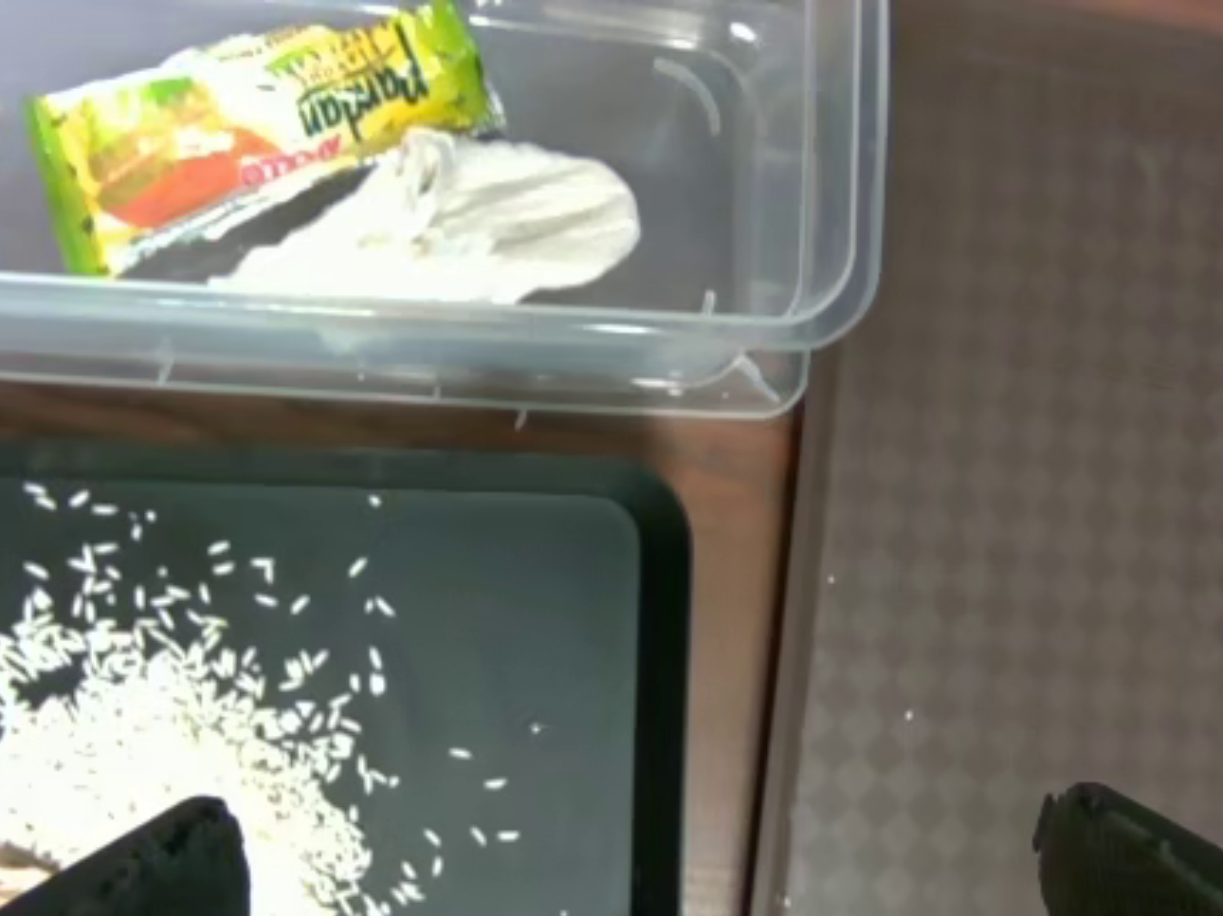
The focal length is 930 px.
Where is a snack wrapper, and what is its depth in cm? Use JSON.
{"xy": [183, 143], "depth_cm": 27.2}
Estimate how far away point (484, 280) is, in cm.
27.1
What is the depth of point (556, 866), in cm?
29.6
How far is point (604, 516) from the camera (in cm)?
30.2
